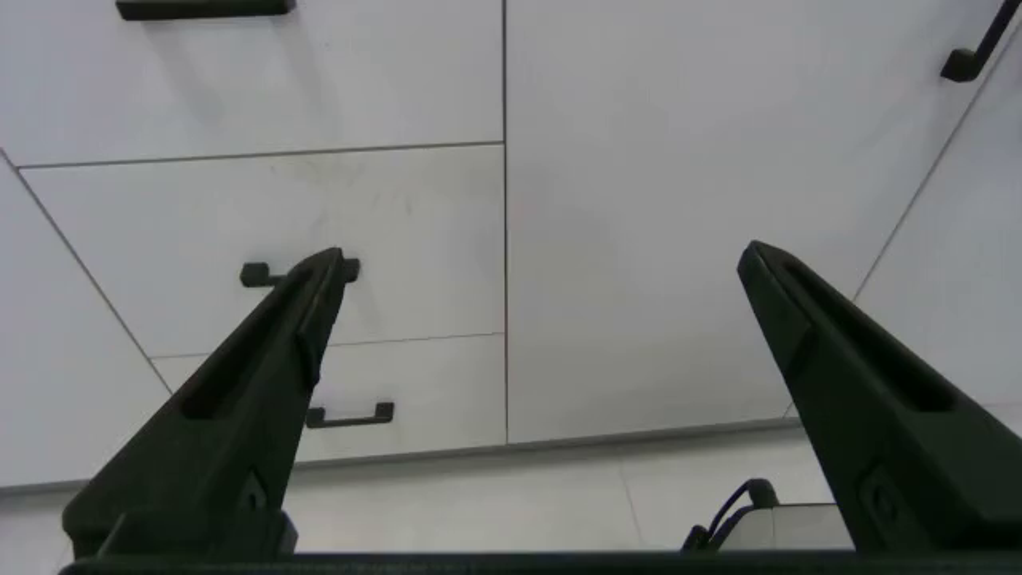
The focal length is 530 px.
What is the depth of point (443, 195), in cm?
44.8
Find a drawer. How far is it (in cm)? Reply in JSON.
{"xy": [165, 222], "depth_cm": 43.7}
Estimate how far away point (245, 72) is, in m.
0.37
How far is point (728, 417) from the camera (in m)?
0.72
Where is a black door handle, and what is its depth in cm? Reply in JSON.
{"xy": [963, 66], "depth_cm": 40.6}
